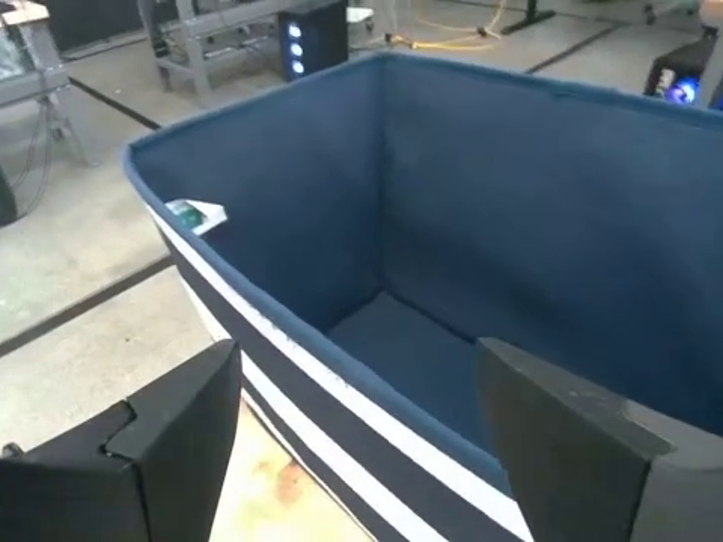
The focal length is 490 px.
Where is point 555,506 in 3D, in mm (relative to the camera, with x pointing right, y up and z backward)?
(31, -38, -80)

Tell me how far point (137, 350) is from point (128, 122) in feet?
7.209

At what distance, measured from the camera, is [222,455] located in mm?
89

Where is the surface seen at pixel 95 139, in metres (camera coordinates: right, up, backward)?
(-1.667, 0.827, -2.915)

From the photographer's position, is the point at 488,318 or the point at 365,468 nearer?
the point at 365,468

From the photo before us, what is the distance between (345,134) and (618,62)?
3.477 meters

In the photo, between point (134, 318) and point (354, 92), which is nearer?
point (354, 92)

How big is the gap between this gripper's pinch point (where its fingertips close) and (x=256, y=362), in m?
0.191

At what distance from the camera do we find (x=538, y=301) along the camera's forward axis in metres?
0.422

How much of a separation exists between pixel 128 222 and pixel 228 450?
96.04 inches

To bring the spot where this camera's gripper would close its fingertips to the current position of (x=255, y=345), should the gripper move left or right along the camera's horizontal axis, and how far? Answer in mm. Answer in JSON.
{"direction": "left", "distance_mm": 57}

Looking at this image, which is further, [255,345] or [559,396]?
[255,345]

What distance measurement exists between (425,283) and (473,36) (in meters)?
3.906

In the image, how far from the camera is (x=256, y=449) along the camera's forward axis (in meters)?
0.428

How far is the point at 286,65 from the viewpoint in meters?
3.420

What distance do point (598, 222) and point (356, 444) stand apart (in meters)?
0.256

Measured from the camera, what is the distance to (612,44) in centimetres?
350.9

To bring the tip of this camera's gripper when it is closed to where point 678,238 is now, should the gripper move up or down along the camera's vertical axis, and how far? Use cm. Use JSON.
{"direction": "up", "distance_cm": 4.1}

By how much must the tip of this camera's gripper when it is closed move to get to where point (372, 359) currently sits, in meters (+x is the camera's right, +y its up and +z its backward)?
(0.009, -0.066, -0.368)

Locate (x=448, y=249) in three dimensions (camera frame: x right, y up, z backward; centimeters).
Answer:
(8.0, 2.0, -46.6)

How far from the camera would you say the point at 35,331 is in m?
1.702

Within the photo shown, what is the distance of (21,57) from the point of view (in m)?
2.479

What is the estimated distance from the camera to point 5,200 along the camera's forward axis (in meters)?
2.306

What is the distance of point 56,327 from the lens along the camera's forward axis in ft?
5.645

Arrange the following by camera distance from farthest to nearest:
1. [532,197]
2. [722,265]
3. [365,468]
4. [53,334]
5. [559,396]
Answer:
[53,334], [532,197], [722,265], [365,468], [559,396]

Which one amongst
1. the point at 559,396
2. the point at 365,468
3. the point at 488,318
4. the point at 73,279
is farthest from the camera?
the point at 73,279

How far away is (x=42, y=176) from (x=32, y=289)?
3.637ft
